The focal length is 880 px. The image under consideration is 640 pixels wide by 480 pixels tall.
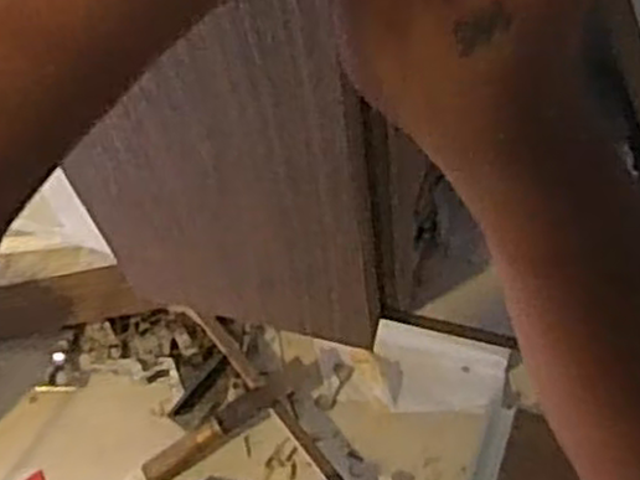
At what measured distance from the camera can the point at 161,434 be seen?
114.9 cm

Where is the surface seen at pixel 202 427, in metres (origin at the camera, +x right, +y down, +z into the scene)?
(-0.137, 0.228, 1.137)

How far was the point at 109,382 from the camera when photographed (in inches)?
47.19

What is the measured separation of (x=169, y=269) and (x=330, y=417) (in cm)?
63.9

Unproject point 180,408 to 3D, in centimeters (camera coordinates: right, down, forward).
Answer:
(-16.9, 21.1, 117.1)

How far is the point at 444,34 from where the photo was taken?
0.698ft

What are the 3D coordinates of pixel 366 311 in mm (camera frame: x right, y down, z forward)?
(30, 42, 531)

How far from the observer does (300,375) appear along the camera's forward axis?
116.7 cm

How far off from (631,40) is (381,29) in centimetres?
30.7

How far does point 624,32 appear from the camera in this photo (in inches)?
18.47

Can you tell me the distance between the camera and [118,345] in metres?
1.211

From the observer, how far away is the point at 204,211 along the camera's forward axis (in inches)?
18.92

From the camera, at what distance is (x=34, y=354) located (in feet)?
3.986

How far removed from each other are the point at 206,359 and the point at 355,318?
67.7cm

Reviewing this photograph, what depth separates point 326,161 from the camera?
400 mm

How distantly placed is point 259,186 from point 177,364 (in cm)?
78.3
